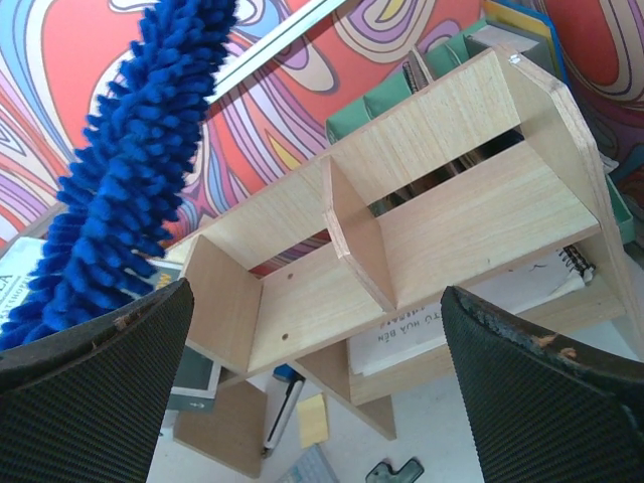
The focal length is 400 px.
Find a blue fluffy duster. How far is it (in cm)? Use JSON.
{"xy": [122, 190], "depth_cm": 22.9}
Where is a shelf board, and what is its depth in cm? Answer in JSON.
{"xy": [510, 198], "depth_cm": 38.1}
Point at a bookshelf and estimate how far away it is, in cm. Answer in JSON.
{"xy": [535, 200], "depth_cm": 36.3}
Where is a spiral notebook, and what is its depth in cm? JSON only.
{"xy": [559, 274], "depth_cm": 42.0}
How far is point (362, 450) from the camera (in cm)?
57.6
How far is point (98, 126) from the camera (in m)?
0.249
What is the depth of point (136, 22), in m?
0.644
